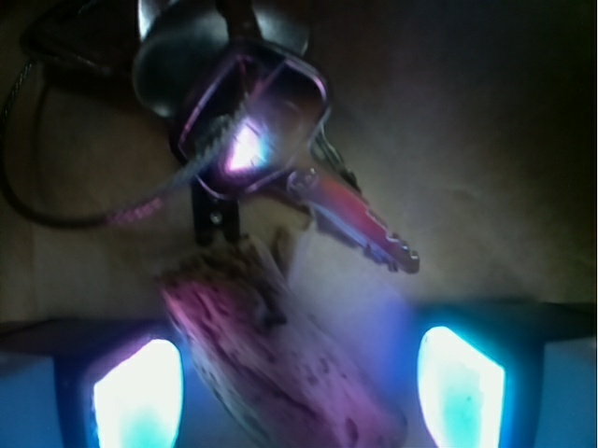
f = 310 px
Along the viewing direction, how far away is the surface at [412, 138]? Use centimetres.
9.3
